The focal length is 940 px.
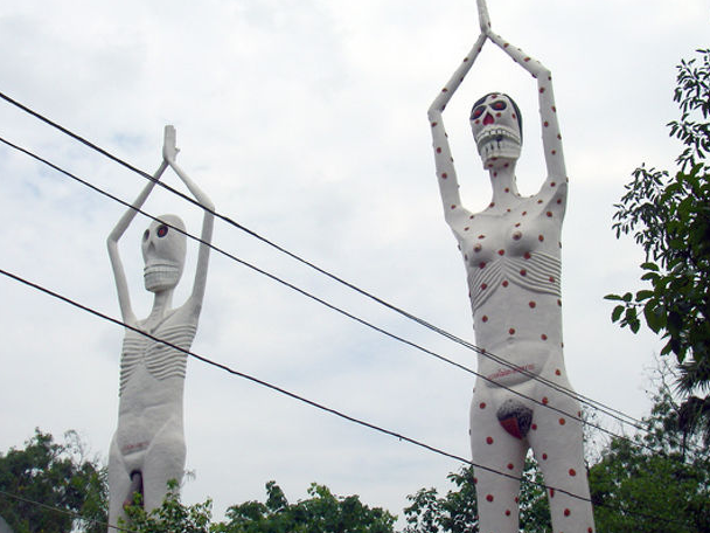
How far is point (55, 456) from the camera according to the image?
30050 millimetres

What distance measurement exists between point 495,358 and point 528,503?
8616 mm

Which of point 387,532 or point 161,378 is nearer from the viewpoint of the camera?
point 161,378

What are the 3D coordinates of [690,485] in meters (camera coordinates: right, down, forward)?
(5.46, 3.56, 15.35)

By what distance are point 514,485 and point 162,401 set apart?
5557 millimetres

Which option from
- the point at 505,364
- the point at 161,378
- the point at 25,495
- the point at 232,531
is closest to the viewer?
the point at 505,364

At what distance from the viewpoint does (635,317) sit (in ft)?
18.3

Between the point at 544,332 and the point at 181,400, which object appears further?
the point at 181,400

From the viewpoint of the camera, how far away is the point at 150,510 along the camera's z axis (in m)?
12.3

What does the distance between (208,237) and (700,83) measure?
6.69 meters

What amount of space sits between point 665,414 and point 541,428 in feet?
34.1

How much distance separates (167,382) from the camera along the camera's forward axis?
43.0ft

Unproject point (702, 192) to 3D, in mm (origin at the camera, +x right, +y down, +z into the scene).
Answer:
(2113, -451, 5733)

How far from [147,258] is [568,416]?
7.43 metres

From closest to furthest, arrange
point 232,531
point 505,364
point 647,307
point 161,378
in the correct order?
point 647,307 < point 505,364 < point 161,378 < point 232,531

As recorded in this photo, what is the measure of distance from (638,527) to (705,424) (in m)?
2.77

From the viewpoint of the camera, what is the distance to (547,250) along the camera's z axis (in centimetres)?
1019

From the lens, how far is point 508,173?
11103mm

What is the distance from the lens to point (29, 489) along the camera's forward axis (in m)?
28.3

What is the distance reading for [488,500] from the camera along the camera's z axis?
9450 mm

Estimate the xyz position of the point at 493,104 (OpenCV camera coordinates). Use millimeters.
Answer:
(1644, -1922, 11176)

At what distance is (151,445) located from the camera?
12.7 metres
